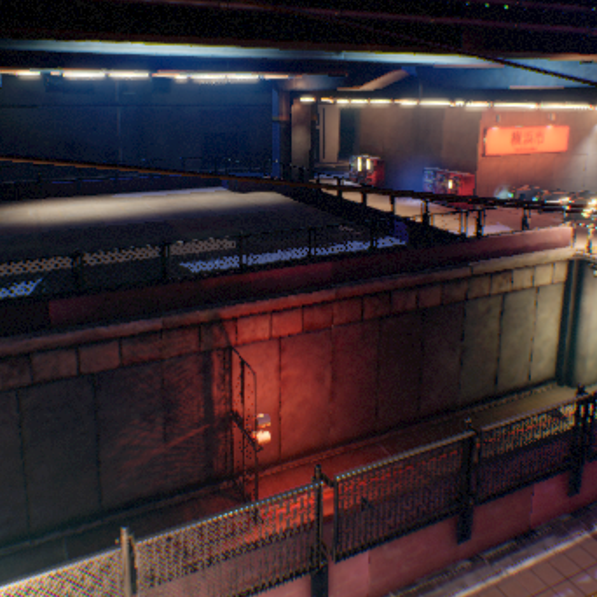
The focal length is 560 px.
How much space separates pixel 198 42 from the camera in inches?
441

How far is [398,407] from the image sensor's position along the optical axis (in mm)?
22812

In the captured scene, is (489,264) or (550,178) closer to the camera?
(489,264)

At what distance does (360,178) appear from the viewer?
40.6 meters

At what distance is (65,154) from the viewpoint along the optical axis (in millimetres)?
43527

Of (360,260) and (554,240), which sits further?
(554,240)

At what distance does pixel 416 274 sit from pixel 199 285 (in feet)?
26.8

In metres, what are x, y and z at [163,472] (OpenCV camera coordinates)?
(-4.35, 5.30, 18.86)

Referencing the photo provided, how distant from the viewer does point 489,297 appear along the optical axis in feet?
76.4

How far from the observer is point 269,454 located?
2062 centimetres

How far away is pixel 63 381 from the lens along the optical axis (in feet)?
53.6

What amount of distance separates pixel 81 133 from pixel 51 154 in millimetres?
2882

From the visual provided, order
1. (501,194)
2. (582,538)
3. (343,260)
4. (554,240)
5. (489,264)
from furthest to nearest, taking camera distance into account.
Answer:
1. (501,194)
2. (554,240)
3. (489,264)
4. (343,260)
5. (582,538)

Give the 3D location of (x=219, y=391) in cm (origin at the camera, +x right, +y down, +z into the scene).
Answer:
(-262, 284, 1884)

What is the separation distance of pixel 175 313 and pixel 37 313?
151 inches

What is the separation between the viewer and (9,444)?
1625cm

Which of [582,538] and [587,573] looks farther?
[582,538]

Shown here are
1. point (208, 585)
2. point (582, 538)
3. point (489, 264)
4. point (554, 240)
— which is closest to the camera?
point (208, 585)

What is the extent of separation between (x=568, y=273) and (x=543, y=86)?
29.4 feet

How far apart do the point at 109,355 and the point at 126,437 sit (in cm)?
281

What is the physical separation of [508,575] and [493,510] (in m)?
0.81

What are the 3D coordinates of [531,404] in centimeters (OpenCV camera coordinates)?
(976, 416, 2510)

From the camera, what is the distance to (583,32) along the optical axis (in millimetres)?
14106
